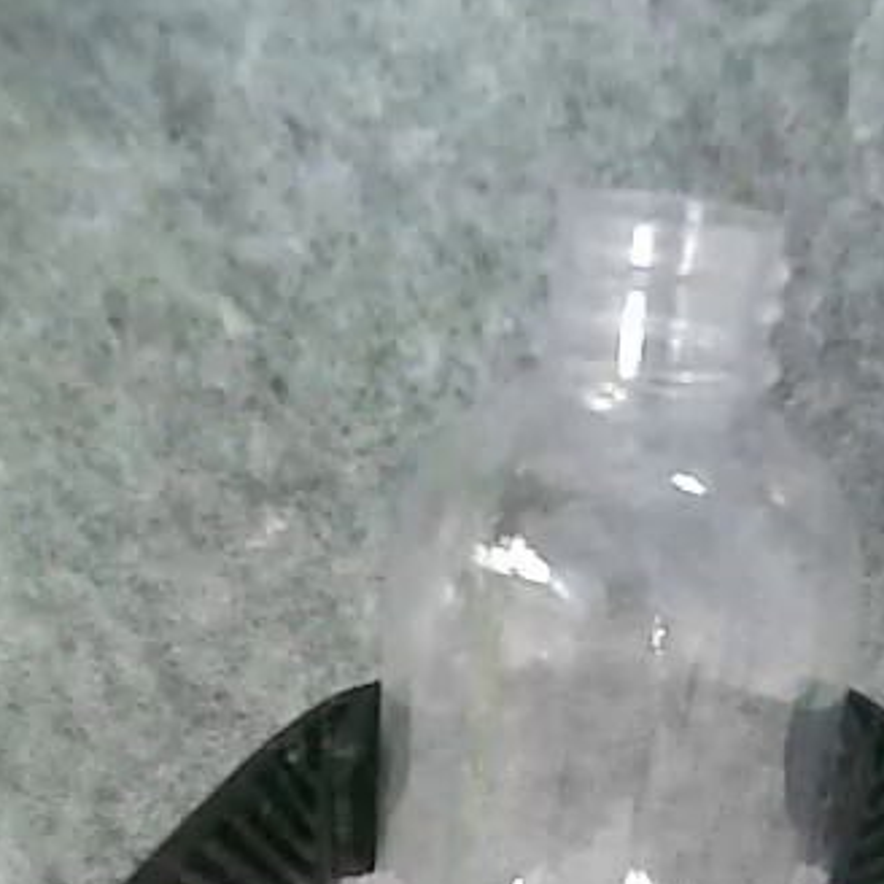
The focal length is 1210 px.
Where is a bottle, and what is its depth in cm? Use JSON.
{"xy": [623, 567], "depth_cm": 12.0}
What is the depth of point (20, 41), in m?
0.111
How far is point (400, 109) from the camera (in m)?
0.113
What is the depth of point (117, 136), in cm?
11.4
